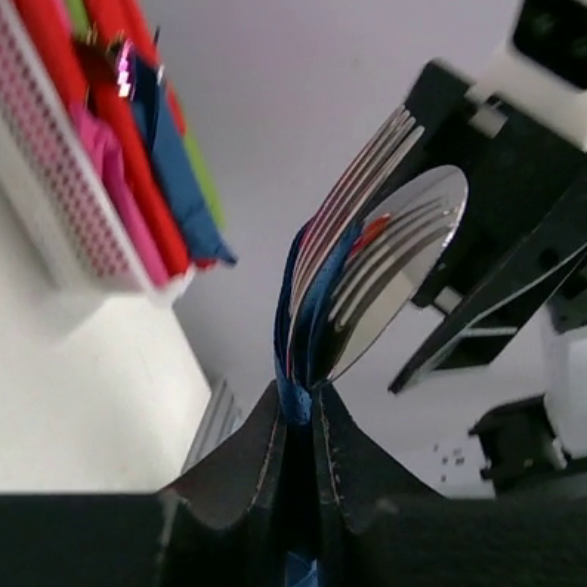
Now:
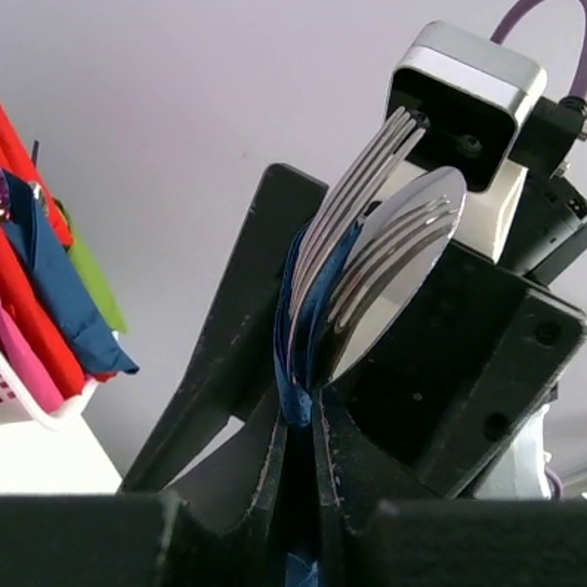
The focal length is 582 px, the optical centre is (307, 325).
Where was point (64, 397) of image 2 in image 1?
[170, 275]
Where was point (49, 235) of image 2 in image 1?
[168, 119]
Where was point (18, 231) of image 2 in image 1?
[142, 111]
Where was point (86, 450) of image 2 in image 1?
[174, 339]
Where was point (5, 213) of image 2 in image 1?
[131, 91]
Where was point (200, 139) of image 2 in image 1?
[316, 42]
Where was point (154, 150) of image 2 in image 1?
[269, 49]
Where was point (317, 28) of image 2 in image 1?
out of view
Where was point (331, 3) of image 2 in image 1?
out of view
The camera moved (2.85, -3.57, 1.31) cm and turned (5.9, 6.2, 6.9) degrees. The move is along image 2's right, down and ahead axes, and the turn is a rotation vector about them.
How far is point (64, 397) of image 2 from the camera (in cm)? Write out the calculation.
Match in image 1: (170, 275)
Lens distortion: small
Without the rotation = (170, 275) rotated by (-5.9, -6.2, -6.9) degrees = (100, 356)
Parallax in y = 356 - 397 = -41 px
Pixels from centre = 356 - 325 = 31 px
Depth = (focal length · move down - pixels from centre · move ahead) / parallax = (582 · (-3.57) - 31 · 1.31) / (-41) = (-2077.74 - 40.61) / (-41) = -2118.35 / (-41) = 51.7 cm
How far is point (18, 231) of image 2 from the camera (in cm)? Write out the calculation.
Match in image 1: (142, 111)
Lens distortion: small
Without the rotation = (142, 111) rotated by (-5.9, -6.2, -6.9) degrees = (56, 195)
Parallax in x = 56 - 18 = 38 px
Pixels from centre = 56 - 307 = -251 px
Depth = (focal length · move right - pixels from centre · move ahead) / parallax = (582 · 2.85 - (-251) · 1.31) / 38 = (1658.7 - (-328.81)) / 38 = 1987.51 / 38 = 52.3 cm
